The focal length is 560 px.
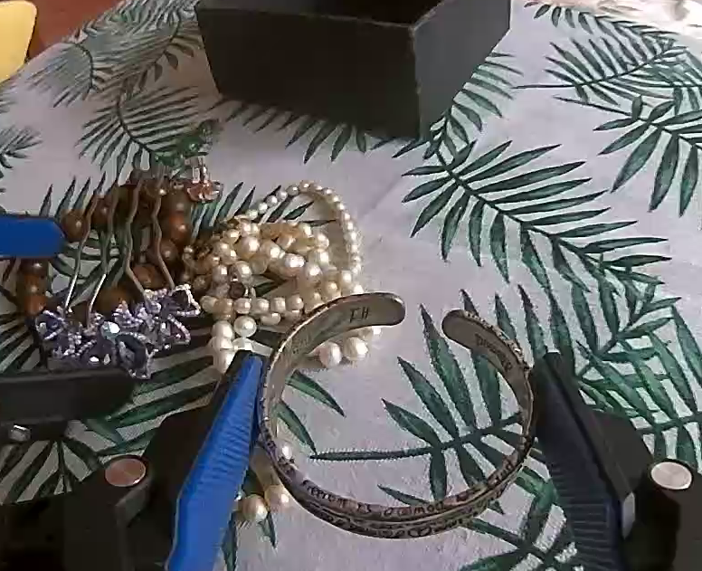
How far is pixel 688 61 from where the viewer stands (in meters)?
0.263

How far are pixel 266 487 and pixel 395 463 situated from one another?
3.7 centimetres

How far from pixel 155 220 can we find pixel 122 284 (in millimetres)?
31

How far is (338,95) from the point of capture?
245 millimetres

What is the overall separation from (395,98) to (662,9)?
3.424 feet

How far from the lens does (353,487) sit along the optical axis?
0.150 metres

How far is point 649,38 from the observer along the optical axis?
0.931 feet

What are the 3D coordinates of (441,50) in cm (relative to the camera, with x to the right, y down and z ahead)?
(3.9, -10.3, 22.7)

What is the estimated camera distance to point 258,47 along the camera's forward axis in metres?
0.249

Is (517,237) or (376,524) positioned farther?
(517,237)

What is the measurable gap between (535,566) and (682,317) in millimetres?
97

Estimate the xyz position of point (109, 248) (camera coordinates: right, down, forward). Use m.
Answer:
(-0.106, -0.014, 0.228)

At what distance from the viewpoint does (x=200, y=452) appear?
0.086 meters

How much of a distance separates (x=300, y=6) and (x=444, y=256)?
0.212m

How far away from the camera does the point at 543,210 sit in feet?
0.673

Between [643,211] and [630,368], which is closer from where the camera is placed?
[630,368]

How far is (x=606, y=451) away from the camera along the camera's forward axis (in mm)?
82

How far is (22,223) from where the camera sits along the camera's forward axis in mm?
195

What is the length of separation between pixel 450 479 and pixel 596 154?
0.512 ft

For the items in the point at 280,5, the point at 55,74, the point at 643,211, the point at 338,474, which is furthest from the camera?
the point at 55,74

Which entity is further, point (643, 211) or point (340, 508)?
point (643, 211)

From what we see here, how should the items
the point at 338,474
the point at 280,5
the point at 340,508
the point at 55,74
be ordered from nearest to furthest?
1. the point at 340,508
2. the point at 338,474
3. the point at 280,5
4. the point at 55,74

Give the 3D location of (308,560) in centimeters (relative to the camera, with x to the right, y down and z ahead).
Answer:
(-1.2, 7.5, 13.8)
